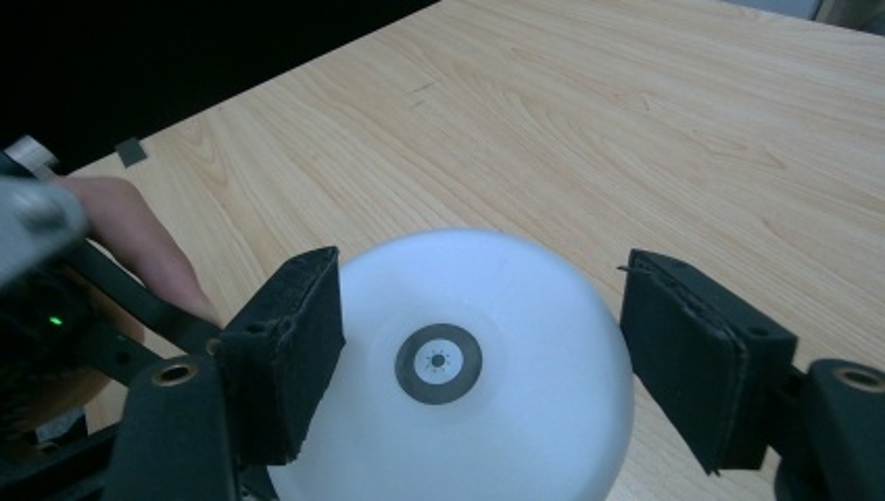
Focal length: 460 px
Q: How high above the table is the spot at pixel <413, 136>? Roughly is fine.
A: around 0 cm
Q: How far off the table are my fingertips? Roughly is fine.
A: around 12 cm
